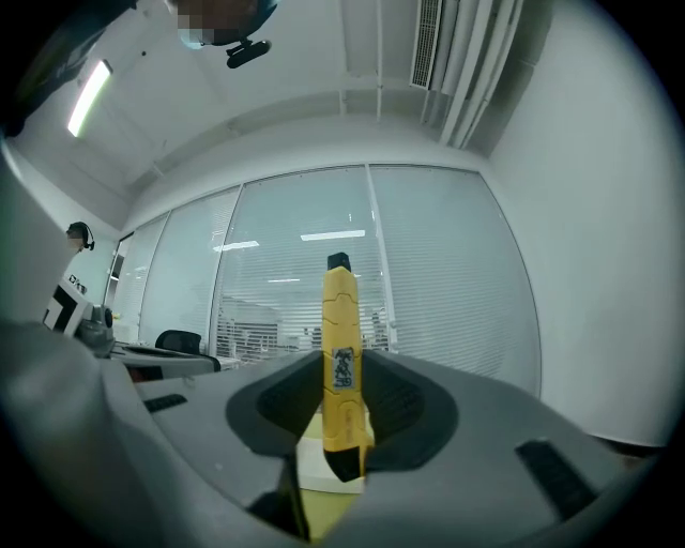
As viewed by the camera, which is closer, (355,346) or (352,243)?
(355,346)

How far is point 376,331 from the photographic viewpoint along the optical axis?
75.4 centimetres

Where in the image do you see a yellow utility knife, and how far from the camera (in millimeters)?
[340,364], 99 millimeters

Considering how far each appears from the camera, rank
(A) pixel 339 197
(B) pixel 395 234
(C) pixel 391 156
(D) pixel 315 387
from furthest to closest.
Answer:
1. (C) pixel 391 156
2. (A) pixel 339 197
3. (B) pixel 395 234
4. (D) pixel 315 387

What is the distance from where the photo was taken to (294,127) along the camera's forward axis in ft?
4.819

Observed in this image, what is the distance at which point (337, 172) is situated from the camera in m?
1.135

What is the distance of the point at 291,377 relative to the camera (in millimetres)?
70

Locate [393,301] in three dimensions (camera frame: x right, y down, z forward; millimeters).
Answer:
(252, 155, 788)

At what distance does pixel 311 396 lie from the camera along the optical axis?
0.277 ft

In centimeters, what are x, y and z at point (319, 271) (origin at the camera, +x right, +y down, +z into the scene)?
(-13.2, 0.4, 88.1)

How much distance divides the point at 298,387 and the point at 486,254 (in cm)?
122.1

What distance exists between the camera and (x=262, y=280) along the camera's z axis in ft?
2.902

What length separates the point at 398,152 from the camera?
1186 mm

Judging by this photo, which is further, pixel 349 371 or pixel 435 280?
pixel 435 280

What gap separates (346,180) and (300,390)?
4.130 feet

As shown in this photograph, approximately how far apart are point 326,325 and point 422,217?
1.050 metres

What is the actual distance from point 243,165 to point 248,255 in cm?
108.6

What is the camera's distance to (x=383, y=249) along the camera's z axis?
879 millimetres
